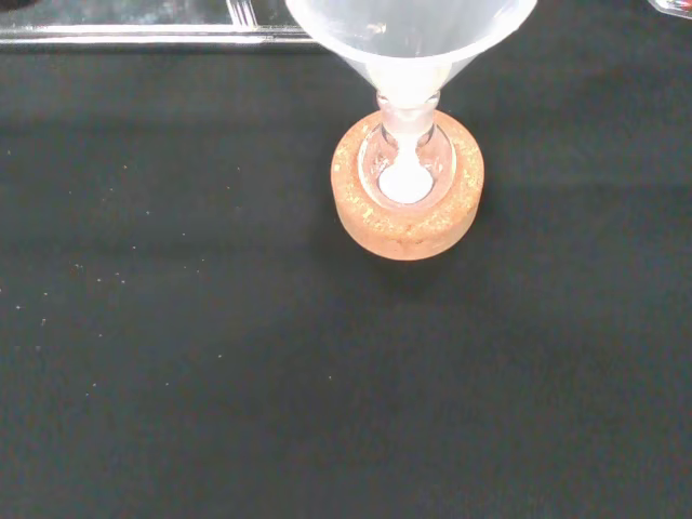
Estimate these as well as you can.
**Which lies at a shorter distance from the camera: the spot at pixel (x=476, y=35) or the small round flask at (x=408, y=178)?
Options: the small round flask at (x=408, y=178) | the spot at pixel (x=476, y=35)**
the spot at pixel (x=476, y=35)

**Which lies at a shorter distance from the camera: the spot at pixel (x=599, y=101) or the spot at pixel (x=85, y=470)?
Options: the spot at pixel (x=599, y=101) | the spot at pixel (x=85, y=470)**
the spot at pixel (x=85, y=470)

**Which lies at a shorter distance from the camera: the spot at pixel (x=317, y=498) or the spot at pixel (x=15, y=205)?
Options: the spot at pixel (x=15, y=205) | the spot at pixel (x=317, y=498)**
the spot at pixel (x=317, y=498)

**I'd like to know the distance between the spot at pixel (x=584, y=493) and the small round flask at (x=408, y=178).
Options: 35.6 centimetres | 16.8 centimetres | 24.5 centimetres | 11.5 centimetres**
16.8 centimetres

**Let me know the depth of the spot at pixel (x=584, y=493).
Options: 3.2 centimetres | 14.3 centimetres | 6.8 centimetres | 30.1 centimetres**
30.1 centimetres

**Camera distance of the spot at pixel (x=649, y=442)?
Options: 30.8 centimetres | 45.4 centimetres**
30.8 centimetres

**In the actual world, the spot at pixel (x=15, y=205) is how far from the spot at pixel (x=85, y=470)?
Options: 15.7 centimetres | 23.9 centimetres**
15.7 centimetres

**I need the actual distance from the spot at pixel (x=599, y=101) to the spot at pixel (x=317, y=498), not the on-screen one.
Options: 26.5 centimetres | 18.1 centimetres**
26.5 centimetres

